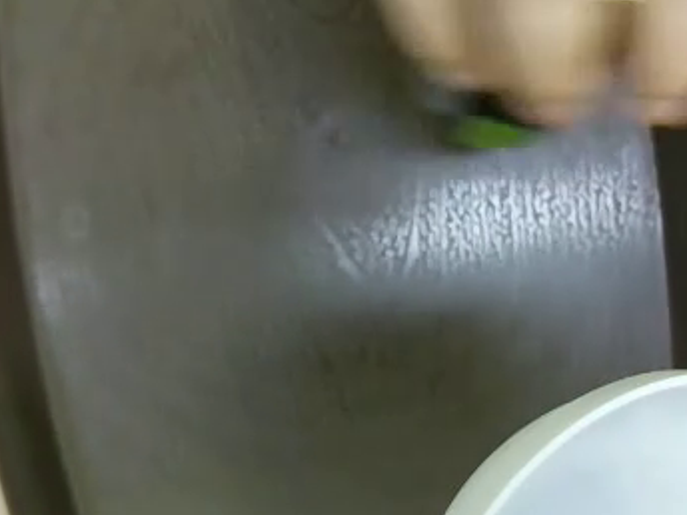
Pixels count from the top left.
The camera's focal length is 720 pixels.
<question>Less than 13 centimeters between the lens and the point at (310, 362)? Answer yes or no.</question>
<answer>no</answer>
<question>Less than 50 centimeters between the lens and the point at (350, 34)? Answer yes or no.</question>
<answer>yes</answer>
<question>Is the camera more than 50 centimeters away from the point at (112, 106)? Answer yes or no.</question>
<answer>no</answer>
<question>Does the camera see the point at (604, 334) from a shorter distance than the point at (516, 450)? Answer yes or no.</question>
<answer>no</answer>
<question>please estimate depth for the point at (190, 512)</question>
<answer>28.0 centimeters</answer>
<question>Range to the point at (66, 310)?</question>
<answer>27.6 centimeters</answer>
